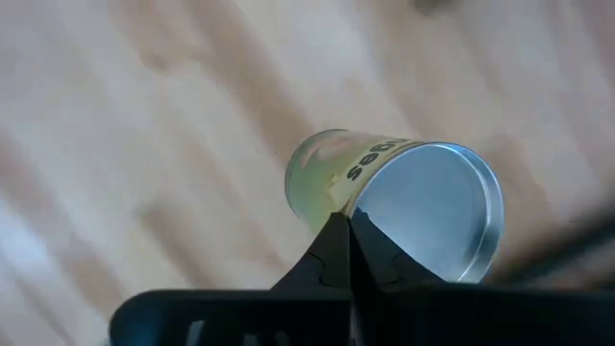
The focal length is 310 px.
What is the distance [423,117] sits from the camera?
25.2cm

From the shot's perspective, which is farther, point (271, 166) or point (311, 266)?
point (271, 166)

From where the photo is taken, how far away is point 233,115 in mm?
250

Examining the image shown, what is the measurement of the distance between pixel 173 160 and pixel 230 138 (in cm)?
5.1

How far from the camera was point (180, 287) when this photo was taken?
279 millimetres

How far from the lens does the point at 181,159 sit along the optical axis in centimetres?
25.6

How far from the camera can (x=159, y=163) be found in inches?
10.12

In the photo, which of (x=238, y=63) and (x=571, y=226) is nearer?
(x=238, y=63)

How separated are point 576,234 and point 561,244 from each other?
0.048 feet

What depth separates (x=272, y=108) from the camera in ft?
0.818

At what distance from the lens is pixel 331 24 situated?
0.780 ft

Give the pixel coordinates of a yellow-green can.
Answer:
(332, 173)

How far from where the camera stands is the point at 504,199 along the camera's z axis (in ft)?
0.875

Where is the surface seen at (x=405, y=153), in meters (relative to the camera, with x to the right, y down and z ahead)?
(0.033, -0.007, 0.109)

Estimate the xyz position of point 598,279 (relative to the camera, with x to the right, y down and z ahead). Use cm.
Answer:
(25.6, 9.4, 27.2)

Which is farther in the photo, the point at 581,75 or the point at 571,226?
the point at 571,226

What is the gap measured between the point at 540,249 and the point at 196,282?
31.1 centimetres

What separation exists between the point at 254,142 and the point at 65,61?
0.160 meters
